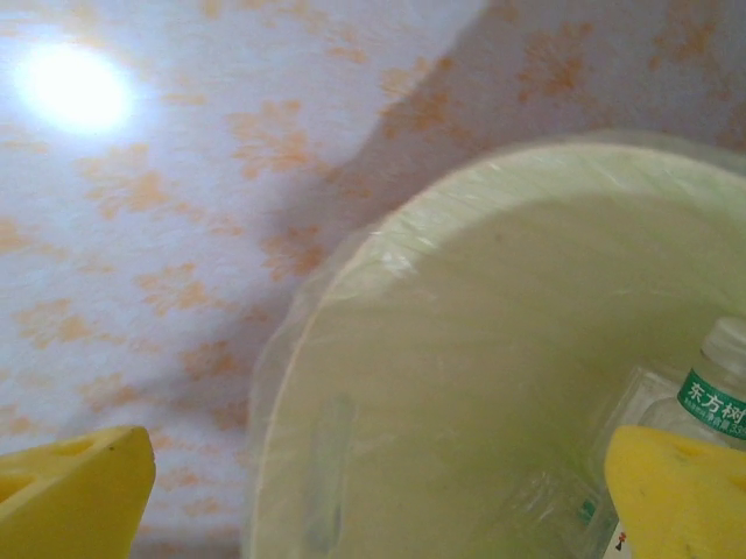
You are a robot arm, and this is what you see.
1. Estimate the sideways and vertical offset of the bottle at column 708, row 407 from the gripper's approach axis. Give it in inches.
Right: 6.4 in; down: 3.3 in
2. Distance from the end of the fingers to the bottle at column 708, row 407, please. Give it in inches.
8.3 in
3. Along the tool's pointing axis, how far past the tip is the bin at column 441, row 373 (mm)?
172 mm
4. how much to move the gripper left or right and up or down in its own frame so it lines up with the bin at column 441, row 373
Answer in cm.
Right: 4.1 cm; down: 11.6 cm
